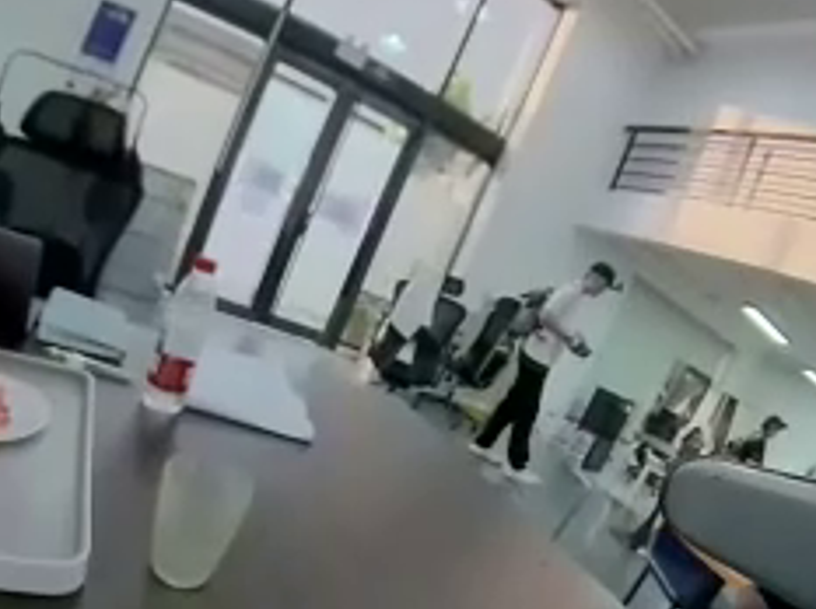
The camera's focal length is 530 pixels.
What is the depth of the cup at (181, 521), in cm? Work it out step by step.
Real span ≈ 7.0 cm
Edge pixels: (154, 512), (233, 540)
Span in pixels = √((233 - 154)² + (540 - 512)²) = 84 px
Depth = focal length · real span / span in pixels = 530 · 7.0 / 84 = 44.2 cm
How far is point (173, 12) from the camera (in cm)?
353.4
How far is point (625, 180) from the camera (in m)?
5.08
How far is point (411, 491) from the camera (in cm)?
82.6
